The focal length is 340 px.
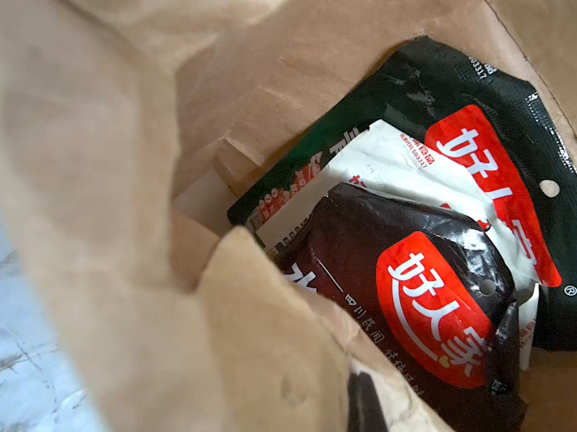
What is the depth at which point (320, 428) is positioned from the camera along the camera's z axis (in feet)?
0.254

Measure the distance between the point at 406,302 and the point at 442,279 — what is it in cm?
2.3

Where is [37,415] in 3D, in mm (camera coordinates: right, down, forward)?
(-200, 151, 328)

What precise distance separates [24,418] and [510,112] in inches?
16.54

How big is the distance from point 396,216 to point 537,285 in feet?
0.282

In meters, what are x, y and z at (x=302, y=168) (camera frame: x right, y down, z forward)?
(0.010, -0.027, 0.206)

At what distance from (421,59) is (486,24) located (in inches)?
1.78

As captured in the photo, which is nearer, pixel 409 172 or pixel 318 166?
pixel 409 172

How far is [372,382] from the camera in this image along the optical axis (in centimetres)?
8.8

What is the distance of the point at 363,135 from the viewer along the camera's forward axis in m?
0.187

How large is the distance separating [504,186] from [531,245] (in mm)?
34

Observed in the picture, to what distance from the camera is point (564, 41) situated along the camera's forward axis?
16.0 centimetres

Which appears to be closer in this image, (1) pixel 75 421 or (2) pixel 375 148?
(2) pixel 375 148

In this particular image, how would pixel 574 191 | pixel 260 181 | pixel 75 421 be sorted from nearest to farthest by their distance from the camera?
pixel 574 191, pixel 260 181, pixel 75 421

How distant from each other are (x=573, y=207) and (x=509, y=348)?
0.078 m

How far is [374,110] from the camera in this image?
0.190 meters

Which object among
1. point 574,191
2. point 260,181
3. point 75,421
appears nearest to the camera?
point 574,191

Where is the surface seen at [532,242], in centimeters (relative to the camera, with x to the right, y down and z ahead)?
(13.3, 1.4, 16.7)

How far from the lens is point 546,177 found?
6.29 inches

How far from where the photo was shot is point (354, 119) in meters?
0.195

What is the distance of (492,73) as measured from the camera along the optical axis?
0.162 meters

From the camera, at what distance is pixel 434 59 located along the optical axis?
173 mm
